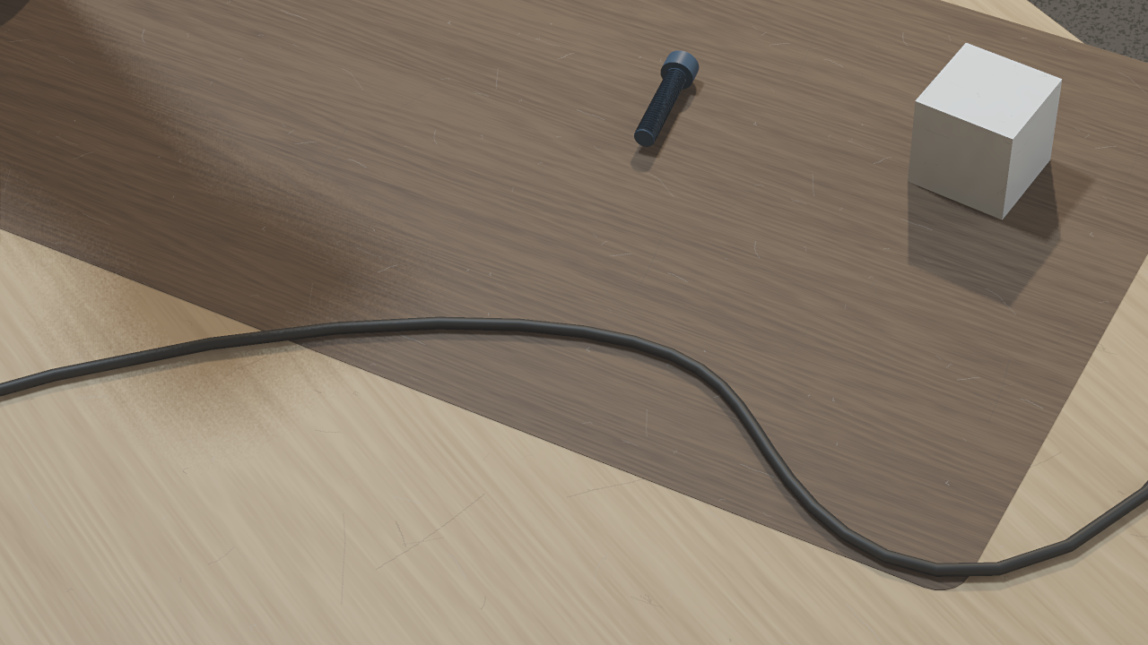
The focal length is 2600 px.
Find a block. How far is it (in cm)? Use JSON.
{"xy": [983, 130], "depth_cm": 108.6}
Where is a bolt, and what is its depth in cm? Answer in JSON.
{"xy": [666, 95], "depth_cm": 115.5}
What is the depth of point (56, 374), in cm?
105.2
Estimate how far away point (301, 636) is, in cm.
96.2
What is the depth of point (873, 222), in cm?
111.2
